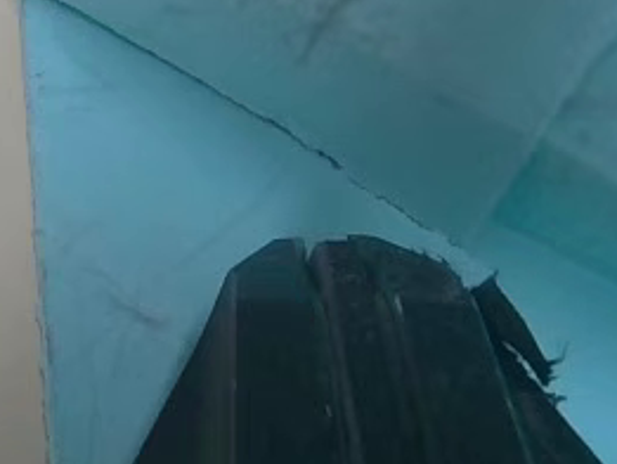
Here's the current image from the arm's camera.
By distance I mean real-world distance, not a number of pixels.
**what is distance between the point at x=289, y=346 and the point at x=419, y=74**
37 millimeters

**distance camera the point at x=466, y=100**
93 millimeters

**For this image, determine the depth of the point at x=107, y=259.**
88 millimeters

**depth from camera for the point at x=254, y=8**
96 millimeters

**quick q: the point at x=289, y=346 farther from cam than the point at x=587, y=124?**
no

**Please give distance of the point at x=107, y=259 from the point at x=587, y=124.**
48 millimeters

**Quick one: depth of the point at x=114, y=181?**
96 millimeters

